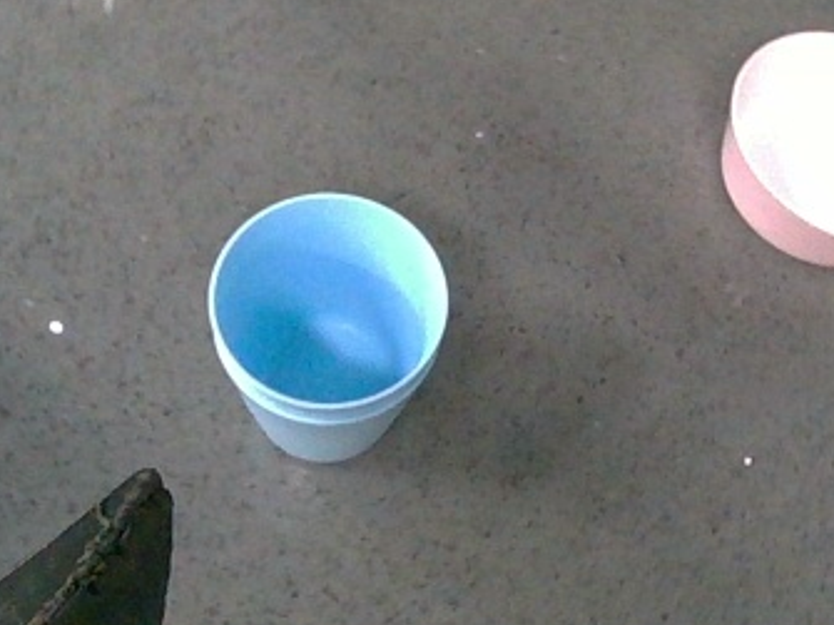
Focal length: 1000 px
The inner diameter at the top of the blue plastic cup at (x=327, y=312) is 7.0 cm.
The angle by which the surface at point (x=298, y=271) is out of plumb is 9°.
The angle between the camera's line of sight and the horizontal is 64°.
